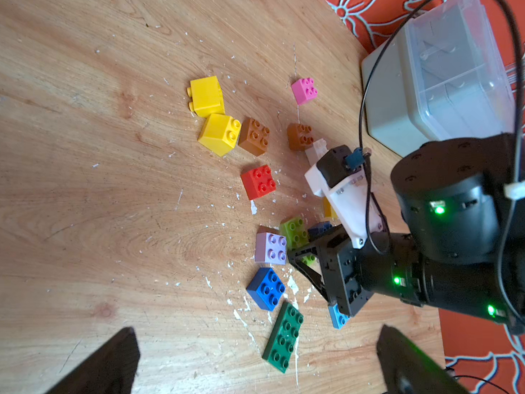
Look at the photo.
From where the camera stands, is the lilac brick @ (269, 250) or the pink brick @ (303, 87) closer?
The lilac brick.
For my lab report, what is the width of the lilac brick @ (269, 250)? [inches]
1.5 in.
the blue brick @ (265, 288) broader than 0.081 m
Nope.
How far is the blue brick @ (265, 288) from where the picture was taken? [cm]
26.8 cm.
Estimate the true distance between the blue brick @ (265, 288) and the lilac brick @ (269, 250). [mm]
39 mm.
